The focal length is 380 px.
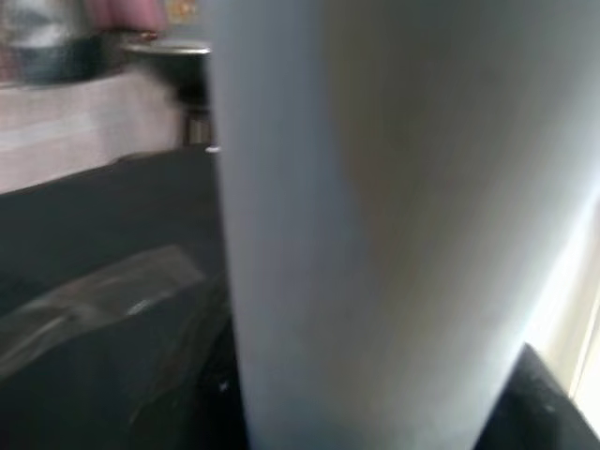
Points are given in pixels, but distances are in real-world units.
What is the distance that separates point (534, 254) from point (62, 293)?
28.6 cm

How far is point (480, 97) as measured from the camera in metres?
0.040

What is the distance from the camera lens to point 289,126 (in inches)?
1.87

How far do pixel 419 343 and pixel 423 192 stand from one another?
23 millimetres

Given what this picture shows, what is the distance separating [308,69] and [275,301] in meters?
0.033

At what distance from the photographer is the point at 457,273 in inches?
1.92

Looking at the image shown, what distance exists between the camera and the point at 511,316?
5.4 centimetres

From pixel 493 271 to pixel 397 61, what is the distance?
30 mm

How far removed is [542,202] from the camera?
0.152ft

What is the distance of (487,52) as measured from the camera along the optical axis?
0.038 metres

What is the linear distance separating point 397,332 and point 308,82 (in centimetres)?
3.5

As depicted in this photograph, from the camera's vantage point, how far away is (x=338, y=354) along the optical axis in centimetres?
5.7

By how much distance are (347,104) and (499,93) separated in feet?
0.052

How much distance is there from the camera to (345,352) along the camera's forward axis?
56mm

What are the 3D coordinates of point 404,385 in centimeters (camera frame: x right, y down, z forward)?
(1.6, 2.5, 5.8)

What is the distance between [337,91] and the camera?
0.141ft

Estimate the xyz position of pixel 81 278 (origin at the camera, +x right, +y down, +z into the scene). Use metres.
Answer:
(-0.156, 0.041, 0.269)

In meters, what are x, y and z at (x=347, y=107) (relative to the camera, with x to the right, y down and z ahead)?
(0.005, -0.013, 0.043)
